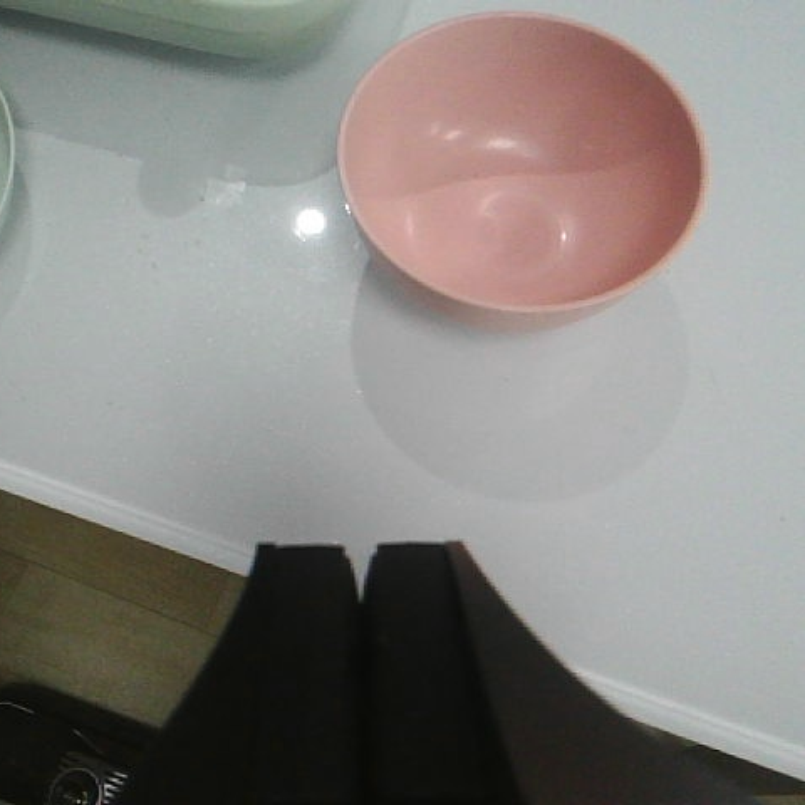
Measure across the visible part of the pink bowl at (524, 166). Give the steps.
True size: about 13.6 cm
Opposite edges: (339, 161), (701, 161)
Size in pixels = 701 - 339 = 362 px
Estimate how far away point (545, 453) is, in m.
0.325
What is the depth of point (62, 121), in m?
0.389
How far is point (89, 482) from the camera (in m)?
0.321
